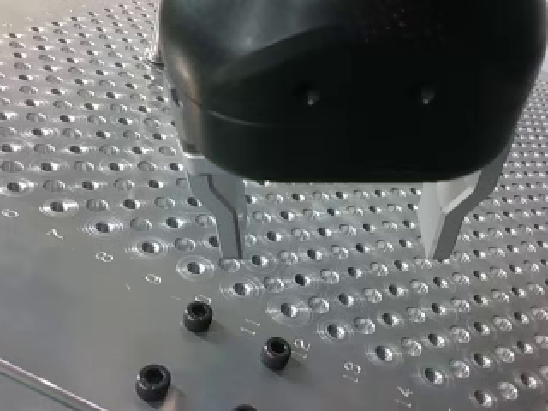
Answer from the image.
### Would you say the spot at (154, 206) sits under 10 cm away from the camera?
Nope.

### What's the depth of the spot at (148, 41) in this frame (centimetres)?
38.0

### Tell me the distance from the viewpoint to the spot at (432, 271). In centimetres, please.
24.9

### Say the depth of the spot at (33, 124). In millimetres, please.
255

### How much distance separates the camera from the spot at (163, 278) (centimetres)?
19.7

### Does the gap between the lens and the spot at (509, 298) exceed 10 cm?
Yep.

